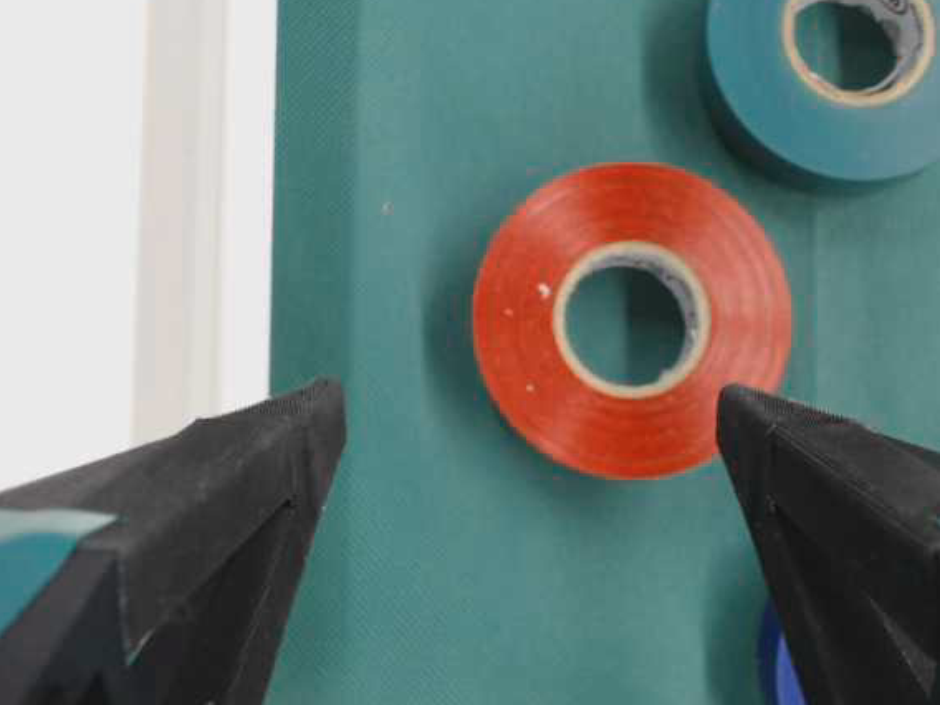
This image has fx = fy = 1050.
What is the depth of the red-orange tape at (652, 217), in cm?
24.7
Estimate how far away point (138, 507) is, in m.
0.11
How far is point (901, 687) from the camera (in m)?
0.12
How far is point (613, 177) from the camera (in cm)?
24.7
